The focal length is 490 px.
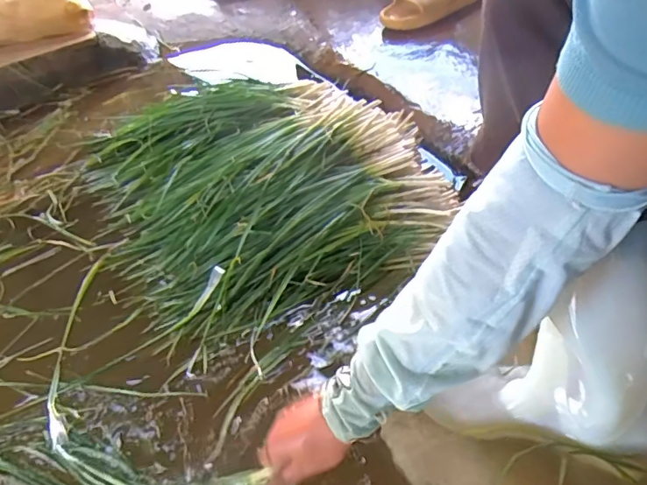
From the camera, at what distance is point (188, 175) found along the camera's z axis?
2.567ft

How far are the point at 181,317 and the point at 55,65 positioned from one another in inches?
32.42

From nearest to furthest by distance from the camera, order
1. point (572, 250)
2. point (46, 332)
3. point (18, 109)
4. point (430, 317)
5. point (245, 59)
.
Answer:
point (572, 250) → point (430, 317) → point (46, 332) → point (18, 109) → point (245, 59)

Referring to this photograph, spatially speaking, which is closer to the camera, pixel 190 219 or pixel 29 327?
pixel 29 327

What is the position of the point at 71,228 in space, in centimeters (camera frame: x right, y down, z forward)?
(-39.2, -2.2, 76.5)

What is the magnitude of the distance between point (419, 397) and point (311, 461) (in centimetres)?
12.5

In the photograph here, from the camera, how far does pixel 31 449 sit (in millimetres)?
510

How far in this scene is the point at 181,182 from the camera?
0.777 m

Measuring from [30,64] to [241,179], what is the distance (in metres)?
0.702

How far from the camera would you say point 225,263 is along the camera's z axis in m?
0.656

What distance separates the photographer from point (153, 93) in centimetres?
114.1

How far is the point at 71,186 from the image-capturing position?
849mm

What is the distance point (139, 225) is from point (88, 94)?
52.4 centimetres

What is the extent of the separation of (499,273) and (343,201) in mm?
334

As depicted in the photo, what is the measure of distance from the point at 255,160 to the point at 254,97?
19.8 cm

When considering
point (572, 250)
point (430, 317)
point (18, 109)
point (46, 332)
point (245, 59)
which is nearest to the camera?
point (572, 250)

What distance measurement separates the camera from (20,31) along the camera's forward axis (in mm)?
1227

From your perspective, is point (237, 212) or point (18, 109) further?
point (18, 109)

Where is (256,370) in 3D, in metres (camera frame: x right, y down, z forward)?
(-0.074, 0.142, 0.544)

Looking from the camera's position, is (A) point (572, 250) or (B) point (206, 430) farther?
(B) point (206, 430)

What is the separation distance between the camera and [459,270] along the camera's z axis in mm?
353

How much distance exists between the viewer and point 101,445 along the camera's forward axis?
51.2 cm

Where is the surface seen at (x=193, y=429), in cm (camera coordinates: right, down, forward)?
(-13.2, 19.0, 50.1)
